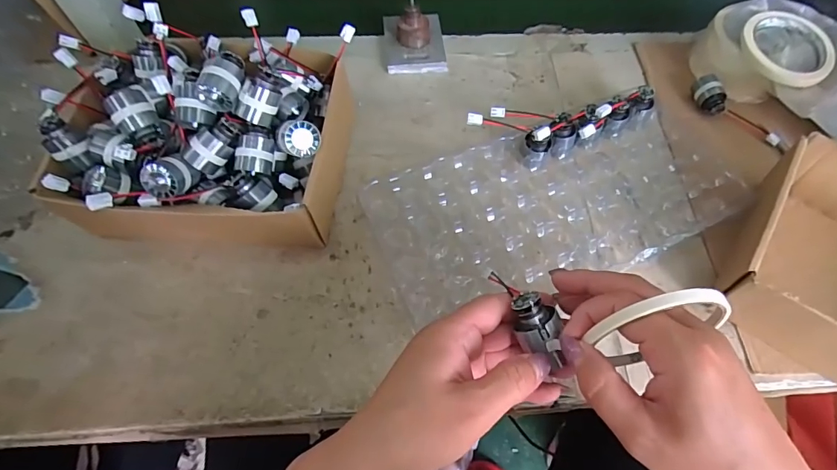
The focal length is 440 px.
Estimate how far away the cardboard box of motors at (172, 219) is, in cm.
39.3
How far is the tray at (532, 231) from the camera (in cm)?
42.2
